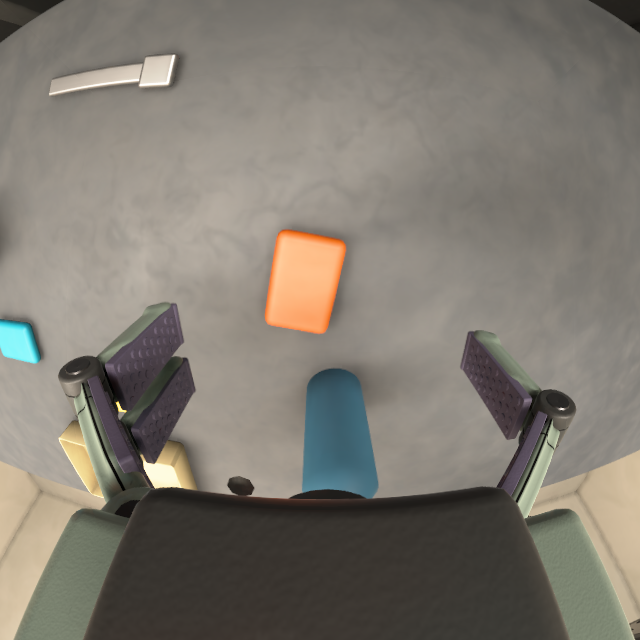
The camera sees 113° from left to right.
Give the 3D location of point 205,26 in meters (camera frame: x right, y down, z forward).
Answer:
(-0.101, -0.259, 0.189)

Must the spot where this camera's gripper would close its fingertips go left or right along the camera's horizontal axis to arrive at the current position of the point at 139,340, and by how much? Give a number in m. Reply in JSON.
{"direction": "left", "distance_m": 0.062}

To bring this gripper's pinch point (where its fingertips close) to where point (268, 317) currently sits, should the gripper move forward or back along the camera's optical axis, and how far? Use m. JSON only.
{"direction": "forward", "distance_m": 0.157}

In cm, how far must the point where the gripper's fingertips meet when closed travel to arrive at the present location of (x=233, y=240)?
18.5

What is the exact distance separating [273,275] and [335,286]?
0.179 ft

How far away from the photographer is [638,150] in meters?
0.215

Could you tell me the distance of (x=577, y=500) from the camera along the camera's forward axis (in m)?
1.738

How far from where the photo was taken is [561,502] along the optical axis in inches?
69.81

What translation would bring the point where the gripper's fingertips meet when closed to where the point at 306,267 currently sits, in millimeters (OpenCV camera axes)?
(-13, -57, 137)

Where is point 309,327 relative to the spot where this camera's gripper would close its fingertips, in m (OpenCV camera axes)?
(-0.012, -0.006, 0.161)

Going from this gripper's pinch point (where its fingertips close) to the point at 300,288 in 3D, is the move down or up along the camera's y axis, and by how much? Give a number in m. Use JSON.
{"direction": "up", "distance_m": 0.040}

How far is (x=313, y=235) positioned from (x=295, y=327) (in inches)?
3.34

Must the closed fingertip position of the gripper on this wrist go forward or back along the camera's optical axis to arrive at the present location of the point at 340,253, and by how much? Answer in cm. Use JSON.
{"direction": "forward", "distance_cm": 13.3}

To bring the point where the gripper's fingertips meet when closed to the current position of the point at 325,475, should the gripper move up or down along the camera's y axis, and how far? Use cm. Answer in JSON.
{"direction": "down", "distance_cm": 9.9}

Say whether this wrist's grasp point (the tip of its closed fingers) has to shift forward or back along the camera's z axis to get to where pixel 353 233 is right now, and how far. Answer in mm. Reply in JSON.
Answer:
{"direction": "forward", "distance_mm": 142}

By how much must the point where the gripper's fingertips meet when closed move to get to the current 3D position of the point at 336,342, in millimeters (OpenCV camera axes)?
(14, 10, 188)

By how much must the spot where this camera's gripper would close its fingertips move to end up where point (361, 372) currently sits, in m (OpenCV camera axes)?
(0.042, 0.043, 0.203)

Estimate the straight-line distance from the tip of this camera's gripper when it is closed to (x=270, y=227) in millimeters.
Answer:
174

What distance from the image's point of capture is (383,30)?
195 millimetres

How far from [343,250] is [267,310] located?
3.40 inches
